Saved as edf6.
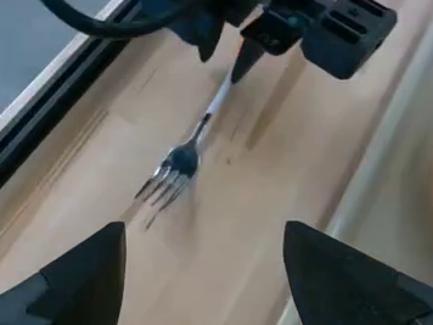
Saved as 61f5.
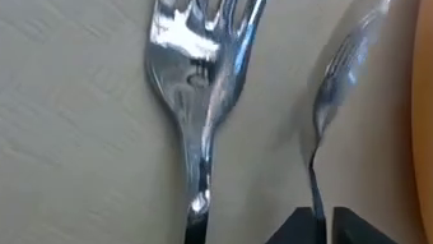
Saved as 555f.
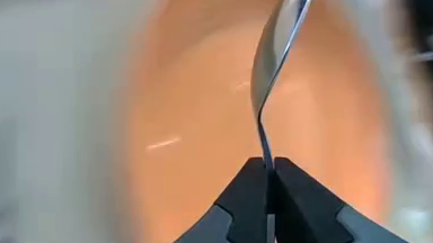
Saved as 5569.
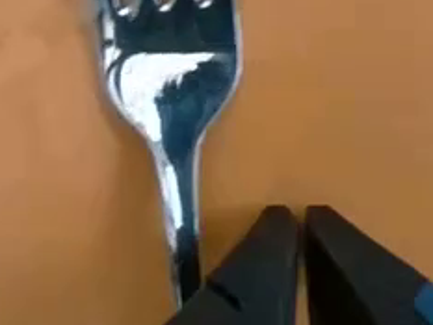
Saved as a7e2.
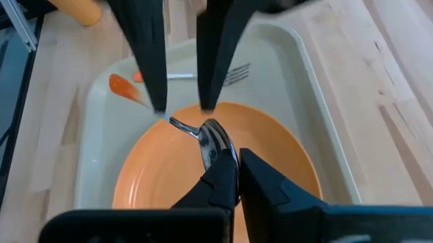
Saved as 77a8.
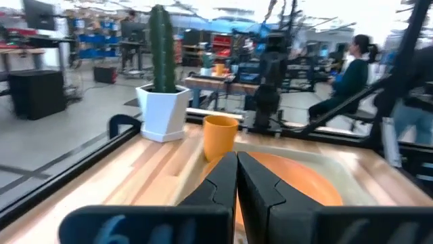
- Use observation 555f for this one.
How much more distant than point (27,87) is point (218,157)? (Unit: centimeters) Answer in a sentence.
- With point (27,87) set to zero depth, point (218,157) sits at 6.2 centimeters.
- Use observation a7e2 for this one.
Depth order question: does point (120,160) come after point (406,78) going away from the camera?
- yep
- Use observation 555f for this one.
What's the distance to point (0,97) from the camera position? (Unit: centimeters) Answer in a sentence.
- In camera coordinates, point (0,97) has a depth of 16.6 centimeters.
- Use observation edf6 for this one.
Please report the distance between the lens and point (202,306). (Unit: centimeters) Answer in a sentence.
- The photo places point (202,306) at a depth of 25.3 centimeters.
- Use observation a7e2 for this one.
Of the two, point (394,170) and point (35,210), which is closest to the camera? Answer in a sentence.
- In the depth comparison of point (394,170) and point (35,210), the closer one is point (394,170).
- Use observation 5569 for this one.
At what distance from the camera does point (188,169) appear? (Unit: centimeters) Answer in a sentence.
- The camera is separated from point (188,169) by 9.3 centimeters.
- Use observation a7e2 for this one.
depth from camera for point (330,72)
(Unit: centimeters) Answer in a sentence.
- Along the camera's viewing axis, point (330,72) is 33.1 centimeters out.
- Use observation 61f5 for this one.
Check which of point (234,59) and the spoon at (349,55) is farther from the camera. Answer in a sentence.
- Measured from the camera, the farther of point (234,59) and the spoon at (349,55) is the spoon at (349,55).
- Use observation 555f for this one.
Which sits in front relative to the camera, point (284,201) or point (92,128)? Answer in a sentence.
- Of point (284,201) and point (92,128), the lower depth value goes to point (284,201).
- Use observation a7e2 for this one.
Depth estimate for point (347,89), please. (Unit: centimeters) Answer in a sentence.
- The camera is separated from point (347,89) by 31.7 centimeters.
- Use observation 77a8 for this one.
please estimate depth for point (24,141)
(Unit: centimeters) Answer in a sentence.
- Point (24,141) lies at roughly 225.0 centimeters from the camera.
